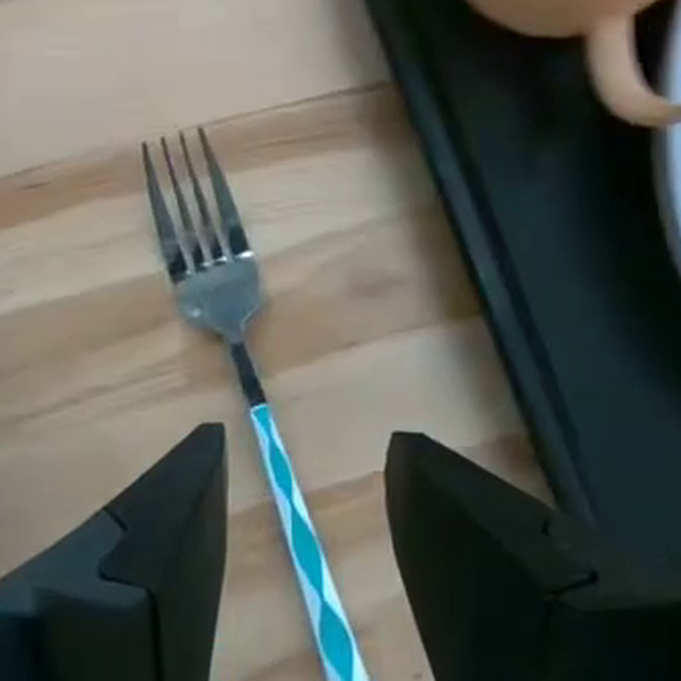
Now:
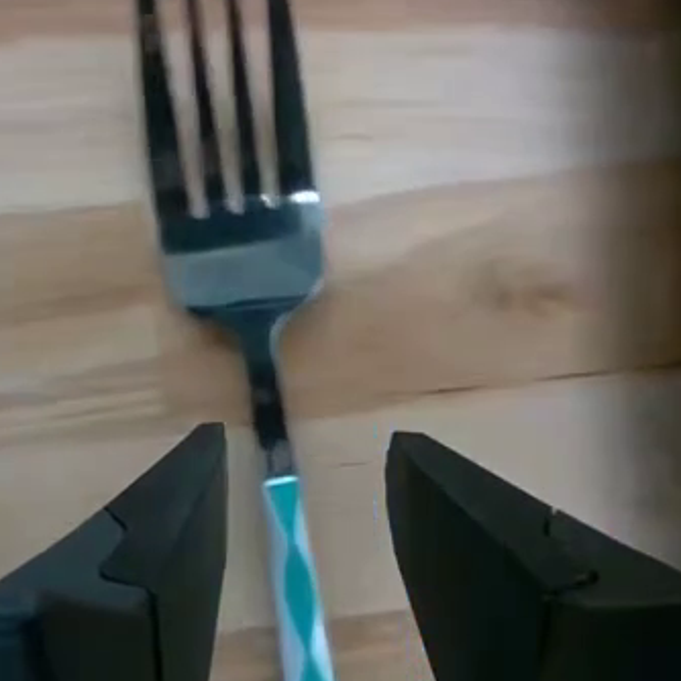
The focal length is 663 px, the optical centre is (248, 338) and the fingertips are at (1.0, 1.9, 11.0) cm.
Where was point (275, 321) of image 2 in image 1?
[241, 321]
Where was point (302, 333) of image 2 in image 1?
[258, 326]
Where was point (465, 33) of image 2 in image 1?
[309, 159]
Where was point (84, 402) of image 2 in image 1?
[145, 384]
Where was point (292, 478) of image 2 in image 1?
[265, 405]
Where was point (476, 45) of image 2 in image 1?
[316, 164]
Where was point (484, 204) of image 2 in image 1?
[342, 242]
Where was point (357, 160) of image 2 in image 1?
[270, 231]
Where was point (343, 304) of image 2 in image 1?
[278, 307]
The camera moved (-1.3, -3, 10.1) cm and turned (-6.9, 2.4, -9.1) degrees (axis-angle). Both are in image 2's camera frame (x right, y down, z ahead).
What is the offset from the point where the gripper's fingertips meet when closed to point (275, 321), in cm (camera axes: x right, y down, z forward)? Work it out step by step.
Match in image 1: (241, 321)
Lens distortion: small
Without the rotation = (241, 321) rotated by (6.9, -2.4, 9.1) degrees = (222, 238)
Shift in y = 238 - 321 = -83 px
Pixels from centre = 238 - 338 = -100 px
Depth = (focal length * move down - pixels from centre * move ahead) / shift = (663 * (-3) - (-100) * 10.1) / (-83) = (-1989 - (-1010)) / (-83) = -979 / (-83) = 11.8 cm
Right of the camera = (x - centre x) * depth / focal length = (275 - 248) * 11.8 / 663 = 0.5 cm
Down from the camera = (y - centre y) * depth / focal length = (321 - 338) * 11.8 / 663 = -0.3 cm
Offset = (right, down, depth) - fingertips = (0.5, -0.3, 11.8) - (1.0, 1.9, 11.0) = (-0.5, -2.2, 0.8) cm
If I closed now, would that point be between the fingertips? no
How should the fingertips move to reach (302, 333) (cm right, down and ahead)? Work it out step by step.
Match in image 1: (258, 326)
Lens distortion: small
Without the rotation = (258, 326) rotated by (6.9, -2.4, 9.1) degrees = (238, 245)
Shift in y = 245 - 333 = -88 px
Pixels from centre = 245 - 338 = -93 px
Depth = (focal length * move down - pixels from centre * move ahead) / shift = (663 * (-3) - (-93) * 10.1) / (-88) = (-1989 - (-939.3)) / (-88) = -1049.7 / (-88) = 11.9 cm
Right of the camera = (x - centre x) * depth / focal length = (302 - 248) * 11.9 / 663 = 1.0 cm
Down from the camera = (y - centre y) * depth / focal length = (333 - 338) * 11.9 / 663 = -0.1 cm
Offset = (right, down, depth) - fingertips = (1.0, -0.1, 11.9) - (1.0, 1.9, 11.0) = (0.0, -2.0, 0.9) cm
If I closed now, would that point be between the fingertips? no
